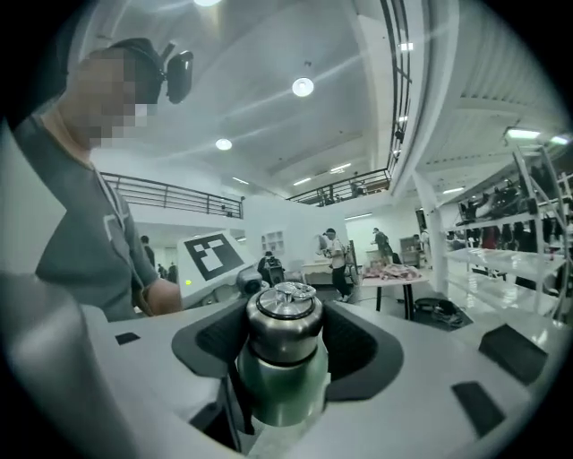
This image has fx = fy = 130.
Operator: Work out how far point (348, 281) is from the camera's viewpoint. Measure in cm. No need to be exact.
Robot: about 337 centimetres
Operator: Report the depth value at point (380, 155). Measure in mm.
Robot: about 5045 millimetres
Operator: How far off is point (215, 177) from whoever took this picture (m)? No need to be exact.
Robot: about 5.17 metres
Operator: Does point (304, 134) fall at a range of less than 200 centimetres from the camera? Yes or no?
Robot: no
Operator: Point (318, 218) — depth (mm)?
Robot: about 4092 millimetres
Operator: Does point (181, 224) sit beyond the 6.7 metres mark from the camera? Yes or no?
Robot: no
